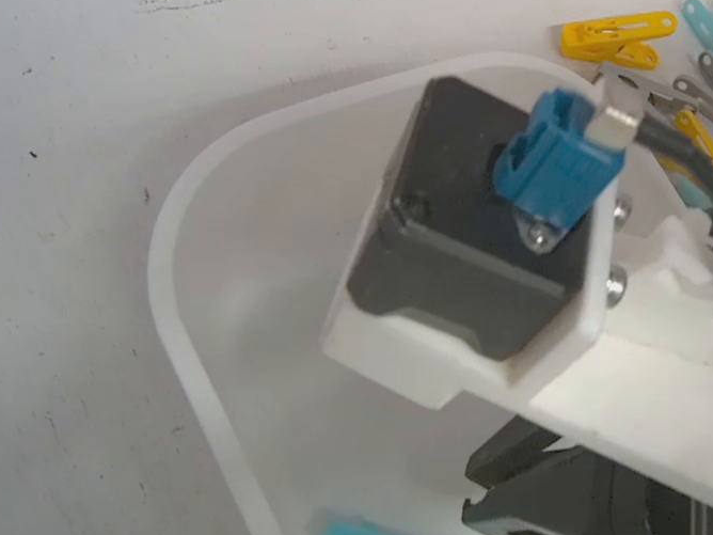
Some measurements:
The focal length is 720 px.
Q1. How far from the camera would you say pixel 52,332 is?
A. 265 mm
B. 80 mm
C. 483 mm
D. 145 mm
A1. A

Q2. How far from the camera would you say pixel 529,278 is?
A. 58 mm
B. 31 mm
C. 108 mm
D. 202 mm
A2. C

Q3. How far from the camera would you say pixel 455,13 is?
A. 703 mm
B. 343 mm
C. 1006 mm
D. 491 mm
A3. B

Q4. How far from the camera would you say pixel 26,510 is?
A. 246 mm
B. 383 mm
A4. A

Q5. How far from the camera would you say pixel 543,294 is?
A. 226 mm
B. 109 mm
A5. B

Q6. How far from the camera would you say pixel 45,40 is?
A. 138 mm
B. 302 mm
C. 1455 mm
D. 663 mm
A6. B

